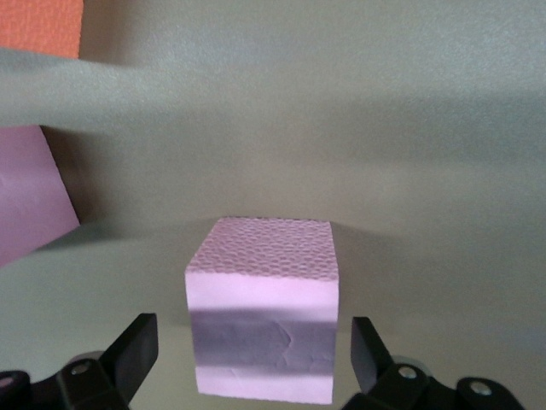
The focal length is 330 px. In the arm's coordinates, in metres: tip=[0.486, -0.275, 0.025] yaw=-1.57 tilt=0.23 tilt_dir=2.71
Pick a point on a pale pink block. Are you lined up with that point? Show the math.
Pale pink block: pixel (37, 211)
Going straight down, the gripper lands at: (254, 333)
Error right in the picture ≈ -0.111 m
Error up in the picture ≈ 0.059 m
Picture right, in the arm's axes = (cos(yaw), sin(yaw)) = (cos(-1.57), sin(-1.57)) = (0.001, -1.000)
Picture up, in the arm's axes = (-sin(yaw), cos(yaw)) = (1.000, 0.001)
Move = error right × picture right + error up × picture up = -0.111 × (0.001, -1.000) + 0.059 × (1.000, 0.001) = (0.059, 0.111) m
Target = tip + move = (0.486, -0.275) + (0.059, 0.111) = (0.545, -0.164) m
Distance to move = √(0.059² + 0.111²) = 0.126 m
Lined up (within 0.02 m)? 0.126 ≥ 0.02, so no
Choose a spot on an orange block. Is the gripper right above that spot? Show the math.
Orange block: pixel (38, 26)
Going straight down, the gripper lands at: (254, 333)
Error right in the picture ≈ -0.087 m
Error up in the picture ≈ 0.141 m
Picture right, in the arm's axes = (cos(yaw), sin(yaw)) = (cos(-1.57), sin(-1.57)) = (0.001, -1.000)
Picture up, in the arm's axes = (-sin(yaw), cos(yaw)) = (1.000, 0.001)
Move = error right × picture right + error up × picture up = -0.087 × (0.001, -1.000) + 0.141 × (1.000, 0.001) = (0.141, 0.087) m
Target = tip + move = (0.486, -0.275) + (0.141, 0.087) = (0.627, -0.188) m
Distance to move = √(0.141² + 0.087²) = 0.166 m
Lined up (within 0.02 m)? 0.166 ≥ 0.02, so no
